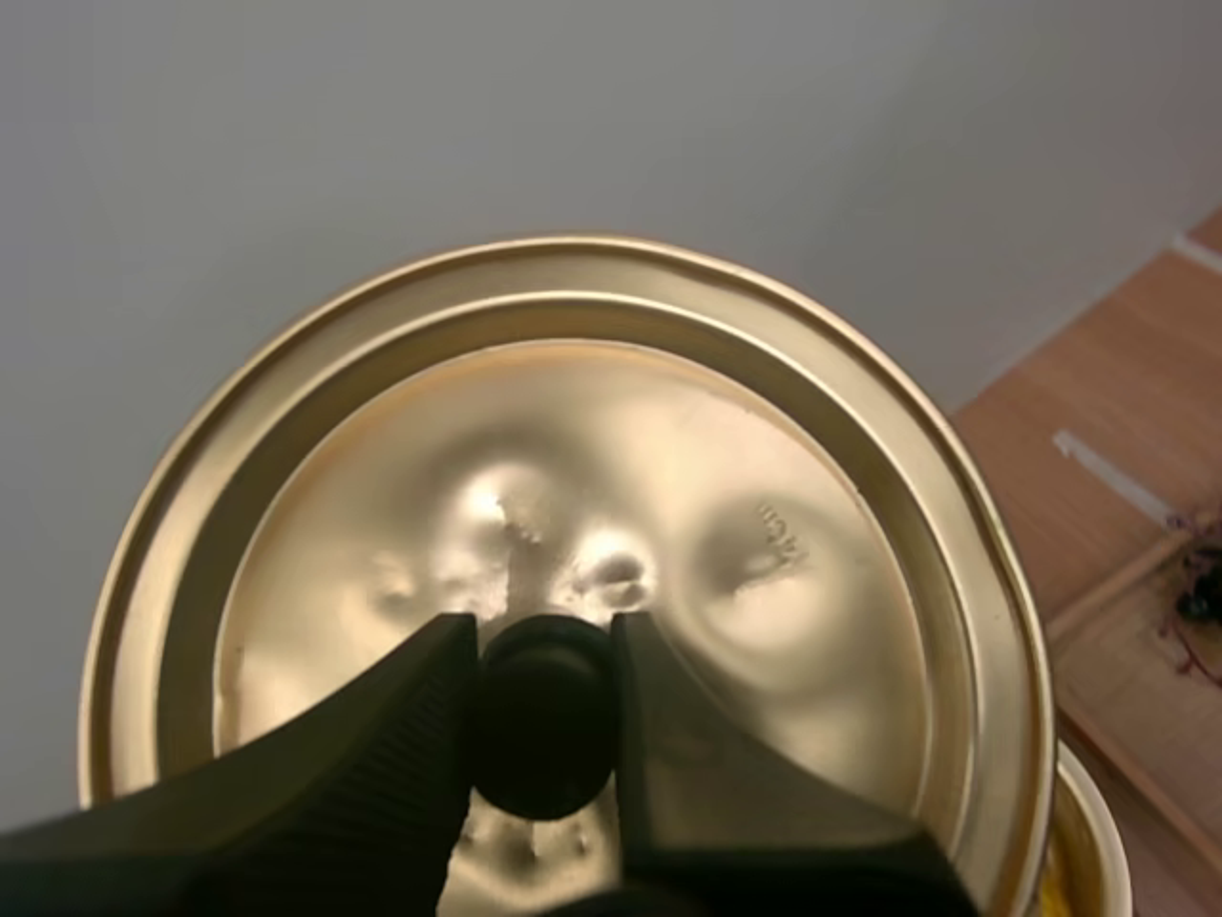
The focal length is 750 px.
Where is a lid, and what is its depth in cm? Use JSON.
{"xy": [587, 428], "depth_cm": 14.4}
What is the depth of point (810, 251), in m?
0.332
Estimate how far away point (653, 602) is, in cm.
13.8
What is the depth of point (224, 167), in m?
0.185
